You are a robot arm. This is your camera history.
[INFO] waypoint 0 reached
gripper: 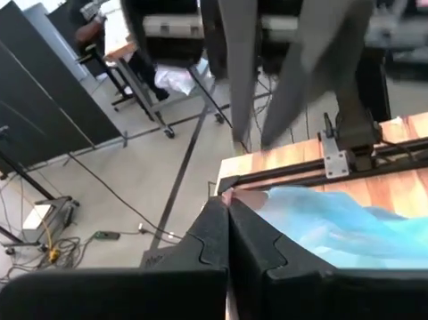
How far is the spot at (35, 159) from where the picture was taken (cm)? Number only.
377
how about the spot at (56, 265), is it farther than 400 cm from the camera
No
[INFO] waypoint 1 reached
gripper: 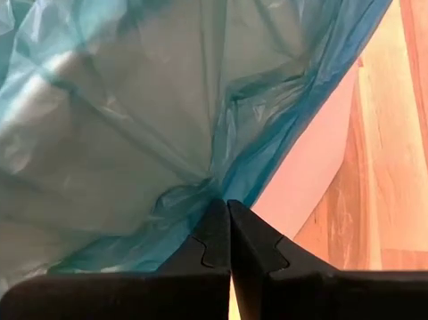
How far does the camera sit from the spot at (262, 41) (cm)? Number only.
10
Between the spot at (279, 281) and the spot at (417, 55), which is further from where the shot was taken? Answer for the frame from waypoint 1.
spot at (417, 55)
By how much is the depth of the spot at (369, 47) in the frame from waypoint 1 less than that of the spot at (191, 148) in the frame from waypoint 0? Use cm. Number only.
244
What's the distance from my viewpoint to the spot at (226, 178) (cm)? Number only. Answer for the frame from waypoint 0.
87
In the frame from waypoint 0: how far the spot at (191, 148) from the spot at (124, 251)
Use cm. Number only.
114
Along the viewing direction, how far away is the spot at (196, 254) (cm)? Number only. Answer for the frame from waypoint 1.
6
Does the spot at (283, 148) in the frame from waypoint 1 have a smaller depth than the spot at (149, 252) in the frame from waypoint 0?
Yes
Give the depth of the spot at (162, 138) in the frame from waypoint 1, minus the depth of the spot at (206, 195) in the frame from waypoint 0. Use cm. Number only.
-209
